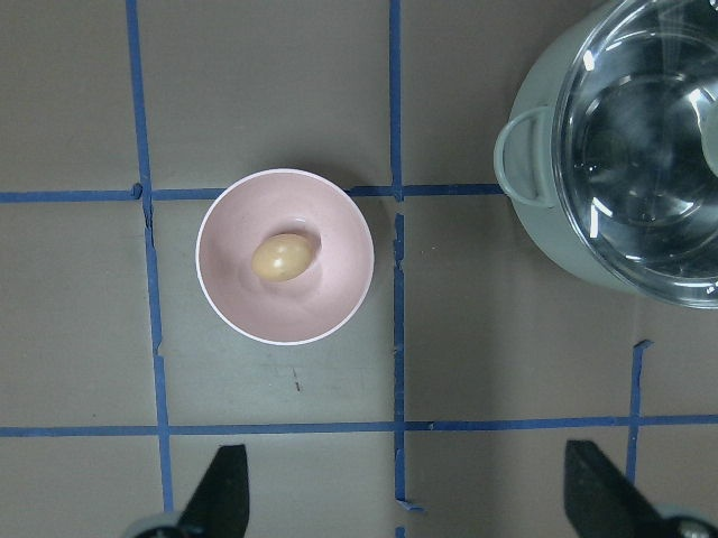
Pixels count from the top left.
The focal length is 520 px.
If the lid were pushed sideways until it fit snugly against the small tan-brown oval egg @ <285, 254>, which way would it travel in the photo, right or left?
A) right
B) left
B)
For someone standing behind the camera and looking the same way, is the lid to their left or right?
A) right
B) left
A)
